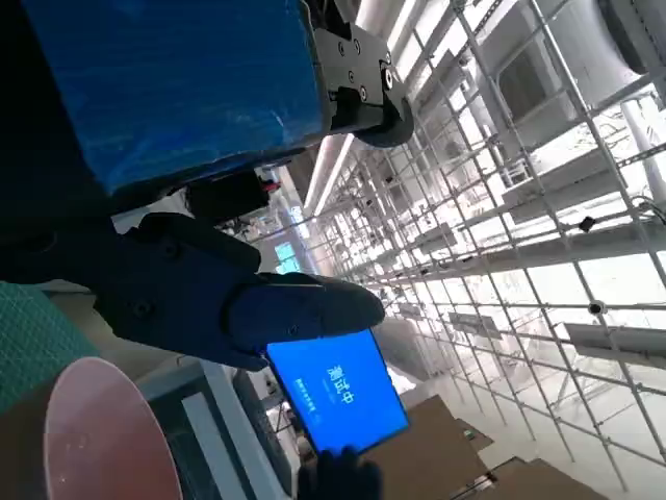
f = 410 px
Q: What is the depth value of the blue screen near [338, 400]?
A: About 118.3 cm.
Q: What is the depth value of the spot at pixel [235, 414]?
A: About 110.3 cm.
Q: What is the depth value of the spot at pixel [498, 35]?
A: About 306.0 cm.
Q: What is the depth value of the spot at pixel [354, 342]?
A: About 121.3 cm.
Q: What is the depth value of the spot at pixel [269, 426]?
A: About 122.9 cm.
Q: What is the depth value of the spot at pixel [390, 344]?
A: About 635.8 cm.
